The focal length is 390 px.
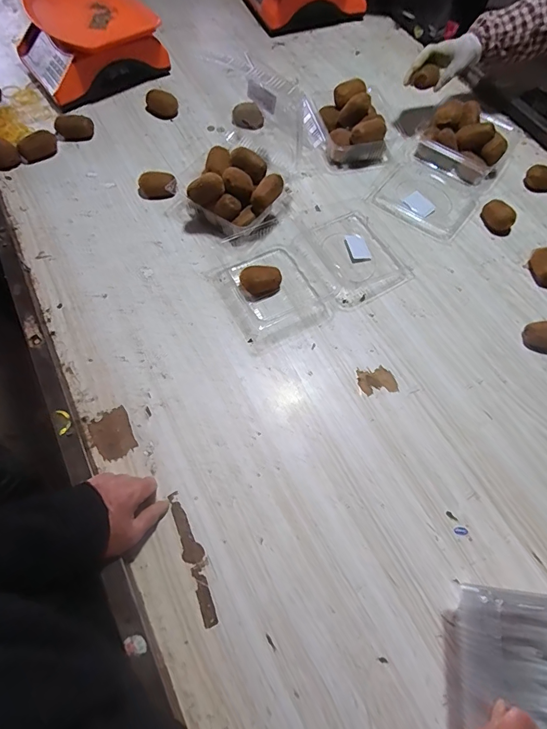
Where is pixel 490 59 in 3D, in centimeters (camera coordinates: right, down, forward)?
(46.0, -65.0, 83.4)

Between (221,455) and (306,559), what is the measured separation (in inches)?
7.36

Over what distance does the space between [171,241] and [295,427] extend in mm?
438

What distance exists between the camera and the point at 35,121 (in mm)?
920

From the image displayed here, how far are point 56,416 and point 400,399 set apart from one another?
20.94 inches

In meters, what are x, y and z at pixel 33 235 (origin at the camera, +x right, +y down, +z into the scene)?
(-0.466, -0.251, 0.762)

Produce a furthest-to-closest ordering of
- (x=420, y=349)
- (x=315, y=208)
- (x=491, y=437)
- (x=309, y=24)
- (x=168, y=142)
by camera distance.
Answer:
1. (x=309, y=24)
2. (x=168, y=142)
3. (x=315, y=208)
4. (x=420, y=349)
5. (x=491, y=437)

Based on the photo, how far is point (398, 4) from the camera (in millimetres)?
1123

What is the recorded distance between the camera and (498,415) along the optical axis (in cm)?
63.3

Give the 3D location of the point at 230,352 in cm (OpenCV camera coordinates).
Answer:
(-7.3, -2.1, 67.0)

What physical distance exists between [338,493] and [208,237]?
0.530 meters

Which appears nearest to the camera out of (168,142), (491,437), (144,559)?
(144,559)

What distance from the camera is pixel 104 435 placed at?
23.81 inches

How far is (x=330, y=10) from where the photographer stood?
41.43 inches

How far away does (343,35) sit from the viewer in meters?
1.072

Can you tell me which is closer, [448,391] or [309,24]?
[448,391]

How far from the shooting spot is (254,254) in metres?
0.762

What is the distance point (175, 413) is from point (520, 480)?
534mm

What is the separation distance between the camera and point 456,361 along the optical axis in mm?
675

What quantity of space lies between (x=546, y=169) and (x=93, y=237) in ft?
3.098

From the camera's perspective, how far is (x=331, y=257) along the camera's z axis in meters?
0.773

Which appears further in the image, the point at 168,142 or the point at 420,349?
the point at 168,142

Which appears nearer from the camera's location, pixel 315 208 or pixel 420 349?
pixel 420 349
